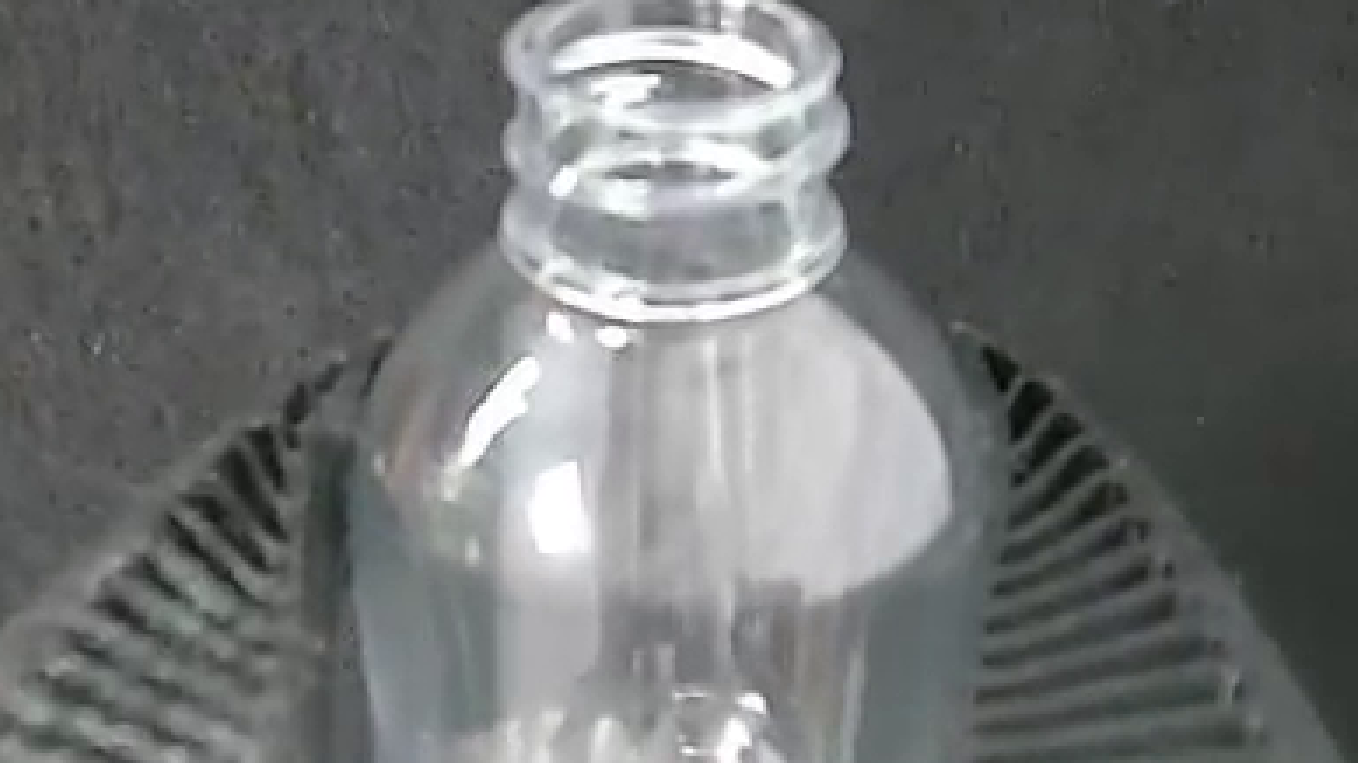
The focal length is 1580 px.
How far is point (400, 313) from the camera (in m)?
0.222
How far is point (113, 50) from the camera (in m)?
0.222
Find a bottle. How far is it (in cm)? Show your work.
Pixel: (673, 481)
Opposite edges: (351, 509), (985, 509)
Apparent span = 985 - 351 = 634 px
True span ≈ 4.4 cm
Depth = focal length · true span / apparent span = 1580 · 4.4 / 634 = 11.0 cm
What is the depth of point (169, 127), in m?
0.222
